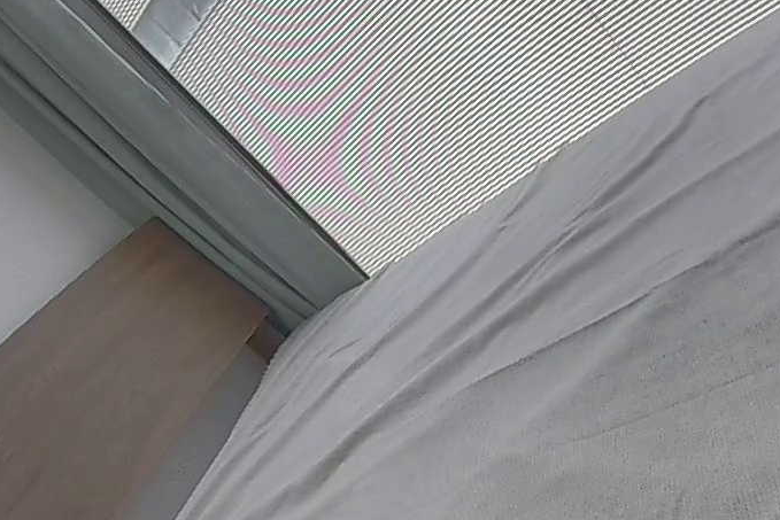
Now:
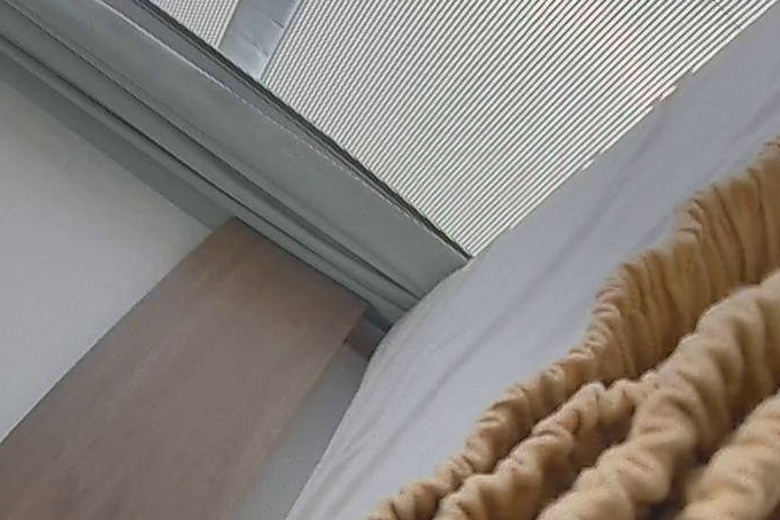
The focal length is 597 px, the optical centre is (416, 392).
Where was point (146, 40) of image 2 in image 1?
[91, 41]
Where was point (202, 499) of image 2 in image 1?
[114, 470]
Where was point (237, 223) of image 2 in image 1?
[157, 222]
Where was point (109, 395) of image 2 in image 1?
[33, 370]
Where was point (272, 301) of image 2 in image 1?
[183, 295]
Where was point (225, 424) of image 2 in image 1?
[137, 403]
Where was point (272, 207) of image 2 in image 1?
[190, 209]
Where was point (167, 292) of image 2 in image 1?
[88, 278]
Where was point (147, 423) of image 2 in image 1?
[67, 398]
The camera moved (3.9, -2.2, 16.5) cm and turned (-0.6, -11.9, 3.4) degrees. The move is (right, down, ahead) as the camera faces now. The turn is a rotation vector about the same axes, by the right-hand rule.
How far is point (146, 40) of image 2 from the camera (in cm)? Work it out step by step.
Same point in image 1: (91, 41)
Lens distortion: too large to triangulate
Depth by eye ~ 107.9 cm
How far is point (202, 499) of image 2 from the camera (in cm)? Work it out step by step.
Same point in image 1: (114, 470)
Lens distortion: too large to triangulate
Depth by eye ~ 101.8 cm
